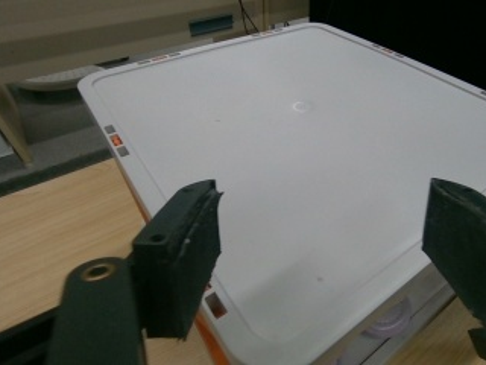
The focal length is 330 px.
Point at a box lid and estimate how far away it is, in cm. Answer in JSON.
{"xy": [307, 152], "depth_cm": 18.7}
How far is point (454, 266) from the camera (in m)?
0.083
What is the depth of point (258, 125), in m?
0.206
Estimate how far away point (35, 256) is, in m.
0.329
